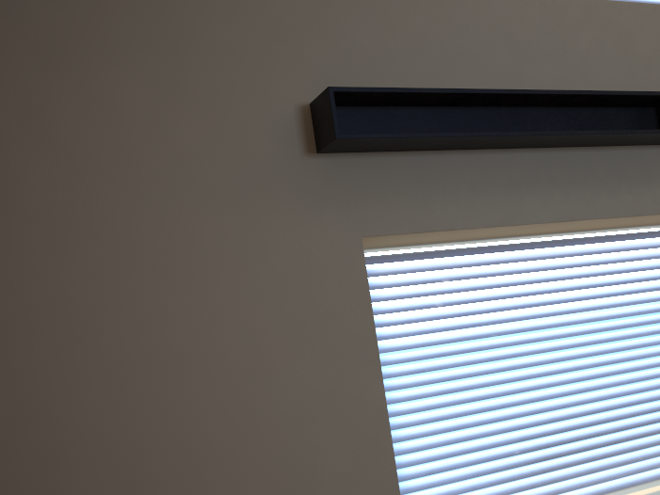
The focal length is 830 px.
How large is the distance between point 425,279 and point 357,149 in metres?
0.82

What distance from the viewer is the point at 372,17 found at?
3.77 meters

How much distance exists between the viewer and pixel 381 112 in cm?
366

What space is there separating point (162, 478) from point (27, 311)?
76 cm

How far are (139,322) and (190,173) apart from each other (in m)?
0.61

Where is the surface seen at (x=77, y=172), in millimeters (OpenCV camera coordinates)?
(-919, -270, 3147)

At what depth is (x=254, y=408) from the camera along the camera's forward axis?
3.23 m

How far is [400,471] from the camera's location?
12.5 ft

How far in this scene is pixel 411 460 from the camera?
3.83 metres

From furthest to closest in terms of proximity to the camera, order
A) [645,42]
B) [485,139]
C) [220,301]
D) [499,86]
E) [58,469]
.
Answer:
[645,42] > [499,86] > [485,139] > [220,301] > [58,469]

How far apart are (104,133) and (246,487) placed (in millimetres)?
1438

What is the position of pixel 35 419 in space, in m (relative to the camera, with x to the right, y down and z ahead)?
(-1.02, 0.60, 2.93)

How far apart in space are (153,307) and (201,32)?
3.69ft

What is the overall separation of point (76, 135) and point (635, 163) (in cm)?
270

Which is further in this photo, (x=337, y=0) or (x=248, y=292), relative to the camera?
(x=337, y=0)

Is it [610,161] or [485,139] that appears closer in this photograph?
[485,139]

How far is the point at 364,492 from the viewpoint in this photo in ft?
10.9

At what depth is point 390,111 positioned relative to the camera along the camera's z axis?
368 cm

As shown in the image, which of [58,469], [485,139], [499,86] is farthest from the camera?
[499,86]

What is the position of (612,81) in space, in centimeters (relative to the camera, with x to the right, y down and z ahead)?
(145, -85, 426)

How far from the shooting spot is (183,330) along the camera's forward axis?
3.18m

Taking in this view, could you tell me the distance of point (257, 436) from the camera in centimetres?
321

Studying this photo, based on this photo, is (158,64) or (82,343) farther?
(158,64)
